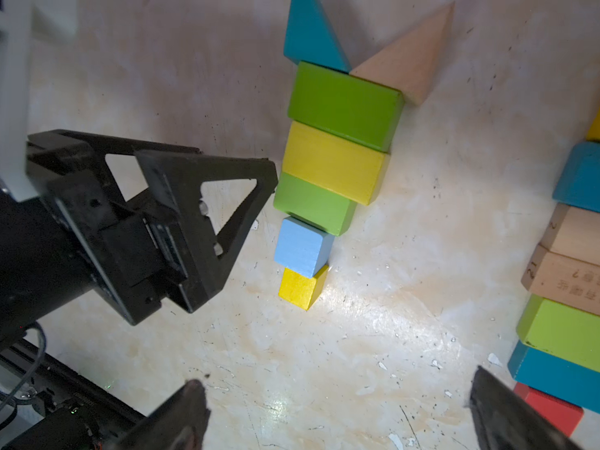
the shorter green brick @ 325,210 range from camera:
6.9 inches
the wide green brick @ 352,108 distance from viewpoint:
6.1 inches
